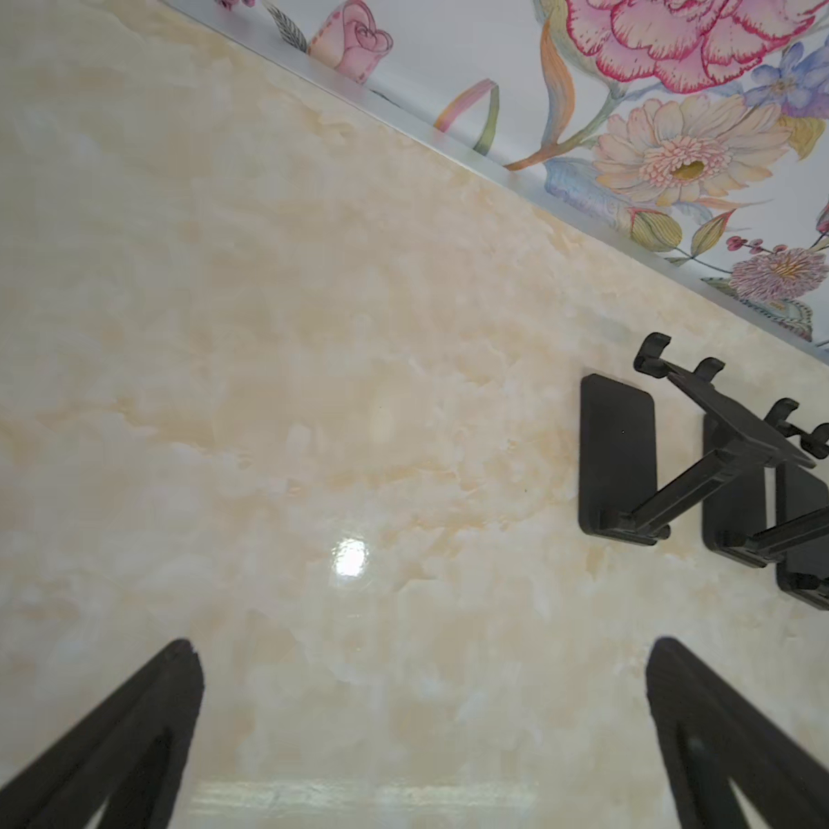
Seen from the wrist camera, the black stand seen at (629, 510) is offset from the fingertips by 14.8 cm right.
The distance between the camera and the black stand seen at (629, 510) comes out to 34.1 cm.
